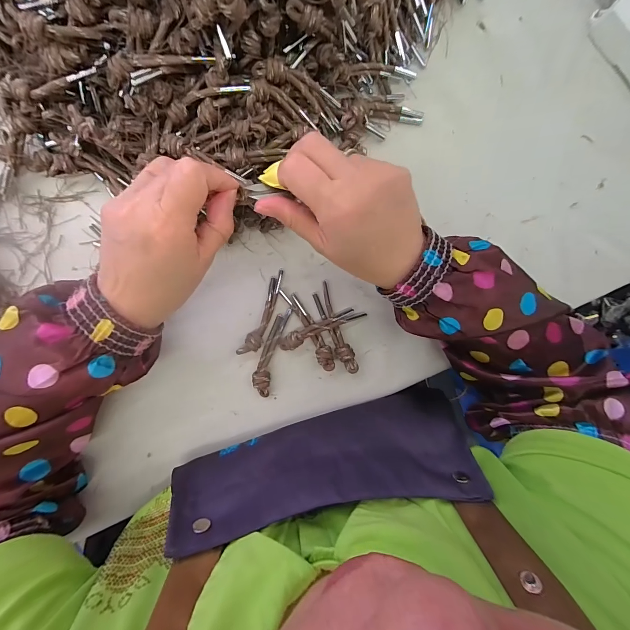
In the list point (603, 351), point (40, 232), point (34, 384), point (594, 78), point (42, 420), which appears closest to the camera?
point (34, 384)

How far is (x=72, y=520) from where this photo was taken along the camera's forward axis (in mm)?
273

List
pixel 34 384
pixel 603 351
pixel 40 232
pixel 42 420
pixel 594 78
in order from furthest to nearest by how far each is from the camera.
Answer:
pixel 594 78 → pixel 40 232 → pixel 603 351 → pixel 42 420 → pixel 34 384

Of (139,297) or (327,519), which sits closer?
(139,297)

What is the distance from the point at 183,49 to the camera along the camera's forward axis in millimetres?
242

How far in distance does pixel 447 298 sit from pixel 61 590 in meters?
0.32

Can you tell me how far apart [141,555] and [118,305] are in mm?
184

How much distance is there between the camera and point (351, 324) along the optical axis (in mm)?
319

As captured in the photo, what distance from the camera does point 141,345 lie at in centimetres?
22.9

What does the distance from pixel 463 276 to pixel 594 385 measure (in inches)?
5.05

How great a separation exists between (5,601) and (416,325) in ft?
1.03

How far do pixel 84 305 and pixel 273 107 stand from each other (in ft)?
0.70

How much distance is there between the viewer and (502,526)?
220mm

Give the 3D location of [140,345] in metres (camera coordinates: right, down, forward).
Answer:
(-0.124, 0.022, 0.228)

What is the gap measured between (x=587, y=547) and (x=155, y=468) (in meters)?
0.33

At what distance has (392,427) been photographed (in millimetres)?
290

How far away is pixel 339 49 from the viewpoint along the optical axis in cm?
27.5

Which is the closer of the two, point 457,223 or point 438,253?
point 438,253

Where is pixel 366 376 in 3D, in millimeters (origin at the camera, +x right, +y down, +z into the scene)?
(51, 61, 313)

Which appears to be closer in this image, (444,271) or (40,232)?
(444,271)

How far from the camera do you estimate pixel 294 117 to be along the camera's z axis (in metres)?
0.28

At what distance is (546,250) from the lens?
13.07 inches

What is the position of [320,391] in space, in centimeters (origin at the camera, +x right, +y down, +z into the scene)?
(0.5, 7.5, 31.3)
